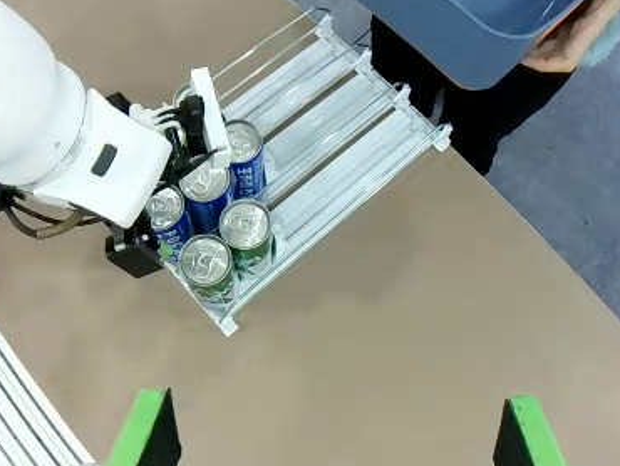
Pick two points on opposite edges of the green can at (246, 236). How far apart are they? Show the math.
True span ~ 4.9 cm
Endpoints: (223, 240), (272, 232)
Span in pixels = sqrt((272 - 223)**2 + (240 - 232)**2) = 50 px
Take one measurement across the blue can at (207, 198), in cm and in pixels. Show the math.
True span ~ 4.7 cm
Endpoints: (187, 205), (232, 190)
Span in pixels = sqrt((232 - 187)**2 + (205 - 190)**2) = 47 px
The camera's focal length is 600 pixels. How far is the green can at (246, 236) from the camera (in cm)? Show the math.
Depth = focal length * true span / span in pixels = 600 * 4.9 / 50 = 58.8 cm
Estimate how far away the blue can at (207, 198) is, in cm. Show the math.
Depth = focal length * true span / span in pixels = 600 * 4.7 / 47 = 60.0 cm
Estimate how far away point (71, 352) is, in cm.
67.5
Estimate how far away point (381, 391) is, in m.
0.685
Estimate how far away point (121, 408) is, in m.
0.661
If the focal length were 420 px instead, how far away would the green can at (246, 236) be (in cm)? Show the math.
Depth = focal length * true span / span in pixels = 420 * 4.9 / 50 = 41.2 cm
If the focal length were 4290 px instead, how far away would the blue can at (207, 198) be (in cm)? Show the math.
Depth = focal length * true span / span in pixels = 4290 * 4.7 / 47 = 429.0 cm
